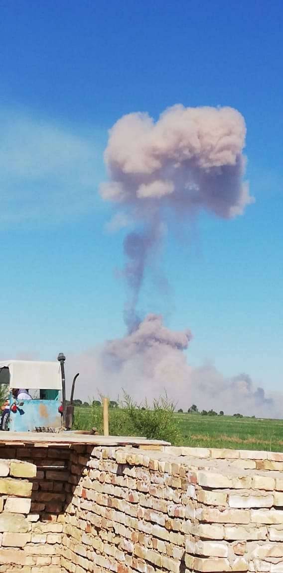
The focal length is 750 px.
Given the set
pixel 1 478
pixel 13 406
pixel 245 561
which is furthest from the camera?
pixel 13 406

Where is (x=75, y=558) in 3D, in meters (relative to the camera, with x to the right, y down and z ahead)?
(-0.91, 3.76, 10.41)

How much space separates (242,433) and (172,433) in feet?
120

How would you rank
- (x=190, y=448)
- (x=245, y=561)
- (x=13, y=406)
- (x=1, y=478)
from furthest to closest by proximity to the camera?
(x=13, y=406)
(x=190, y=448)
(x=1, y=478)
(x=245, y=561)

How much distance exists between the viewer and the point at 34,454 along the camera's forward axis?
1127 centimetres

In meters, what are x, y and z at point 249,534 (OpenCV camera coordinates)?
(1.00, 2.31, 6.98)

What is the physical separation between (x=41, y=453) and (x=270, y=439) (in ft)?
147

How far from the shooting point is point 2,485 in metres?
8.52

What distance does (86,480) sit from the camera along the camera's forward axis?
10523 millimetres

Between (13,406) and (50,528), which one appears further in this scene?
(13,406)

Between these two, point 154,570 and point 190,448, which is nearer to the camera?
point 154,570

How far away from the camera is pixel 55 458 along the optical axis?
37.4ft

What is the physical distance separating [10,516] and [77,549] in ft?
7.33

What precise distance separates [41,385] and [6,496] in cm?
1036

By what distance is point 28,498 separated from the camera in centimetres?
860

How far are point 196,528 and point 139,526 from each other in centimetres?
169

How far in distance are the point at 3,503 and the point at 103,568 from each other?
1916 millimetres

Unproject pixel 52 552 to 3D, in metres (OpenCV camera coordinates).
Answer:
(-1.30, 3.89, 10.98)

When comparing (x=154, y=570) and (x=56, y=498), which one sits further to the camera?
(x=56, y=498)

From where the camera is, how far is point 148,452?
938cm

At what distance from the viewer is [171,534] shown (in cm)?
775

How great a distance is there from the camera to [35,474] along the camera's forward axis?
8.79m

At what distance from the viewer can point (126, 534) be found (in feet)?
29.4
